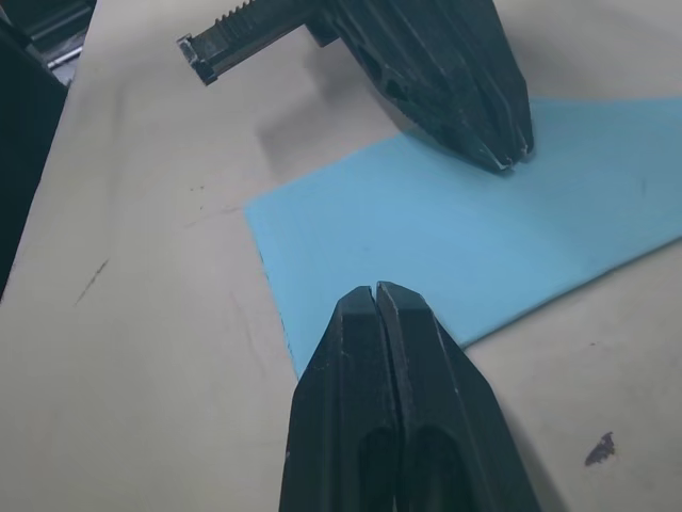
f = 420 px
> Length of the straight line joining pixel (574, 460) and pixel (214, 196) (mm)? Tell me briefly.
Straight line: 134 mm.
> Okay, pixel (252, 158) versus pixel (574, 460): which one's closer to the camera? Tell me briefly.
Pixel (574, 460), by the look of it.
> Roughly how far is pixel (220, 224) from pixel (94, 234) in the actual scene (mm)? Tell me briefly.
Best guess: 58 mm.
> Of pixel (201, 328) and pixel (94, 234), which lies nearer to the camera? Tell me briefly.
Pretty sure it's pixel (201, 328).
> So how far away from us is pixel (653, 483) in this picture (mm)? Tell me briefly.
Roughly 75 mm from the viewpoint.
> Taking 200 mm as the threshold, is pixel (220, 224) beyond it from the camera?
No.
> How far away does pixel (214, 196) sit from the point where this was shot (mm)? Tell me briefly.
Roughly 155 mm from the viewpoint.
